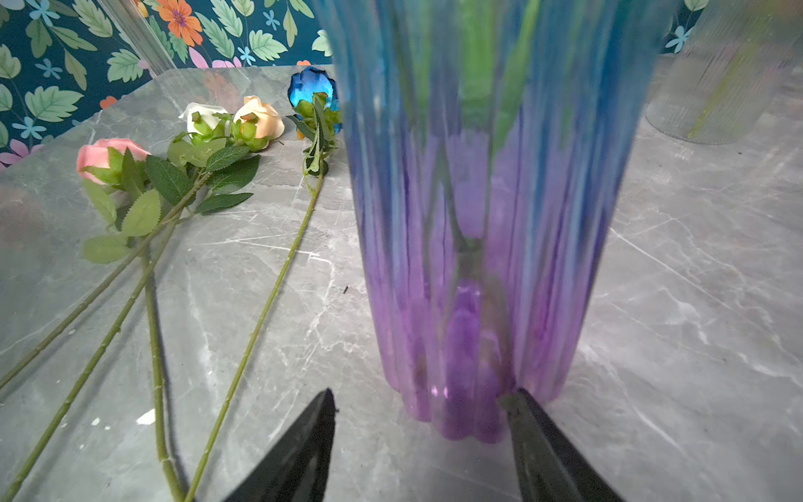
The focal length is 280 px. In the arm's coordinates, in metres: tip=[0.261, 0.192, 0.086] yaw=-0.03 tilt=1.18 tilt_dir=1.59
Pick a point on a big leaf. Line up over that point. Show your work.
Big leaf: at (218, 203)
Spot straight below the gripper: (436, 441)
Gap right in the picture ≈ -0.215 m
Gap up in the picture ≈ 0.199 m
Picture right, in the arm's axes = (cos(yaw), sin(yaw)) = (cos(-0.03), sin(-0.03)) = (1.000, -0.030)
Picture up, in the arm's axes = (-sin(yaw), cos(yaw)) = (0.030, 1.000)
Move = gap right × picture right + gap up × picture up = -0.215 × (1.000, -0.030) + 0.199 × (0.030, 1.000) = (-0.209, 0.205) m
Target = tip + move = (0.261, 0.192) + (-0.209, 0.205) = (0.052, 0.397) m
Distance to move = √((-0.209)² + 0.205²) = 0.293 m
Already lined up (within 0.02 m)? 0.293 ≥ 0.02, so no
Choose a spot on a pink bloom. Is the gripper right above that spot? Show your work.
Pink bloom: at (93, 155)
Spot straight below the gripper: (436, 441)
Gap right in the picture ≈ -0.358 m
Gap up in the picture ≈ 0.247 m
Picture right, in the arm's axes = (cos(yaw), sin(yaw)) = (cos(-0.03), sin(-0.03)) = (1.000, -0.030)
Picture up, in the arm's axes = (-sin(yaw), cos(yaw)) = (0.030, 1.000)
Move = gap right × picture right + gap up × picture up = -0.358 × (1.000, -0.030) + 0.247 × (0.030, 1.000) = (-0.351, 0.258) m
Target = tip + move = (0.261, 0.192) + (-0.351, 0.258) = (-0.090, 0.450) m
Distance to move = √((-0.351)² + 0.258²) = 0.436 m
Lined up (within 0.02 m)? 0.436 ≥ 0.02, so no
